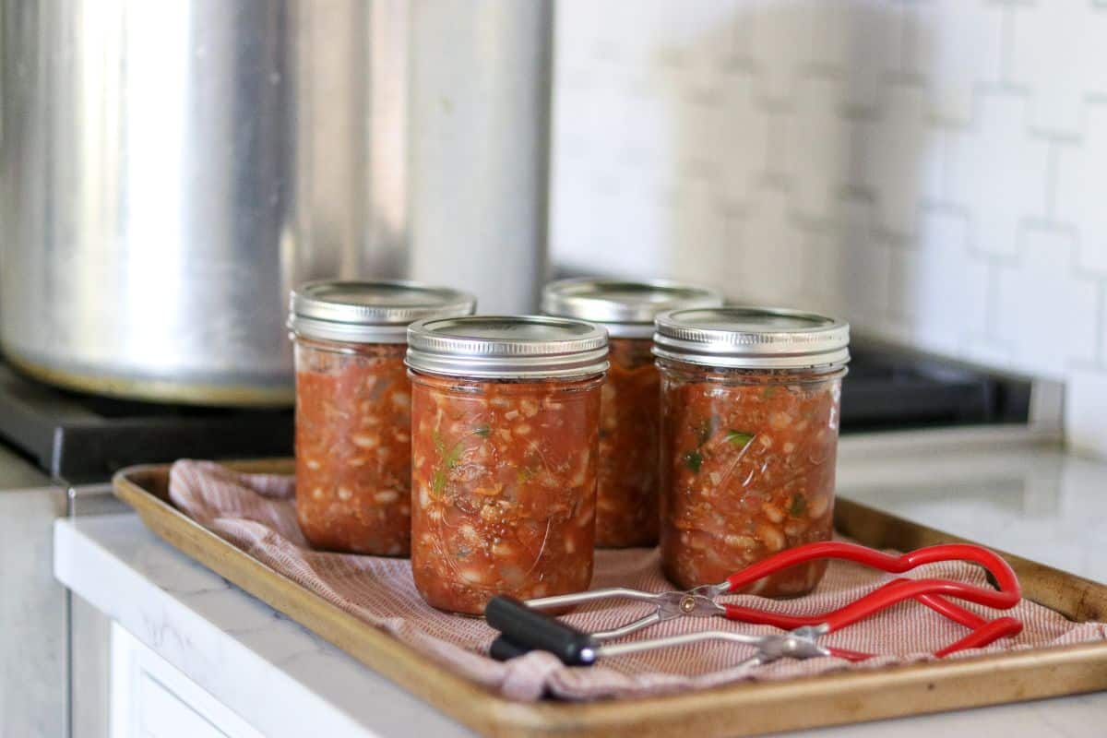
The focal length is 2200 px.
Is the red tong handle at pixel (895, 589)'s width bigger than 20 millimetres?
yes
Determine the length of the glass mason jar at pixel (503, 457).
132 millimetres
Could a parallel gripper set to 40 millimetres close around the black plastic handle at pixel (536, 634)?
yes
wondering how long the red tong handle at pixel (895, 589) is
132 millimetres
